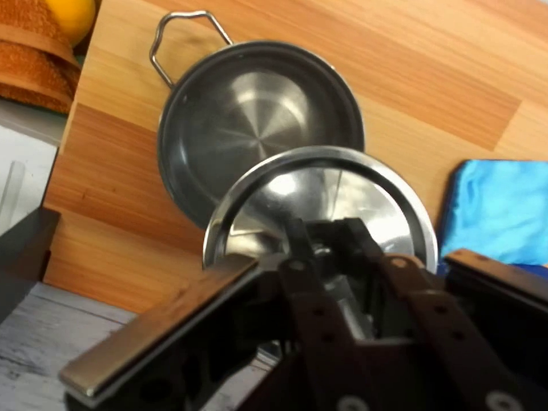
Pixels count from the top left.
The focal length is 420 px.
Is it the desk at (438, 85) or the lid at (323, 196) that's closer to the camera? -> The lid
